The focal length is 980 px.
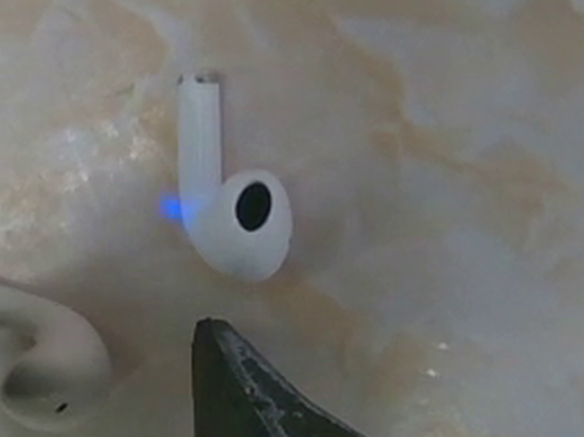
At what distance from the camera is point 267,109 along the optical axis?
149 mm

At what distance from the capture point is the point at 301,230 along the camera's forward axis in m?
0.151

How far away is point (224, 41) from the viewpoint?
0.486ft

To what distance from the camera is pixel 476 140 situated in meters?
0.151

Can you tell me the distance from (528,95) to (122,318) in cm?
6.9

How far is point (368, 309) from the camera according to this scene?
0.153 meters

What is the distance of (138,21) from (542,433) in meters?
0.087

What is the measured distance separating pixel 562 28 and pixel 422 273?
4.1 cm

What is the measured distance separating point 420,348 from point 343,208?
2.4cm

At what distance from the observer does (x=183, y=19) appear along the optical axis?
0.148m

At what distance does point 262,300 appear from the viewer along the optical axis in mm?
152

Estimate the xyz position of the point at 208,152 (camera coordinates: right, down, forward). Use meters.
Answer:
(-0.013, -0.010, 0.147)

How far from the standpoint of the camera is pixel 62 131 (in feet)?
0.488

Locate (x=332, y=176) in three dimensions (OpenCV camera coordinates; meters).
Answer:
(0.005, -0.006, 0.151)

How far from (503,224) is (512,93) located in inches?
0.76

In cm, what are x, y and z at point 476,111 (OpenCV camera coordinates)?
(2.6, -1.6, 15.0)

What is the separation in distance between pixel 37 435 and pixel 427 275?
0.217ft

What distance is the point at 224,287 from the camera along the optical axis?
0.152m
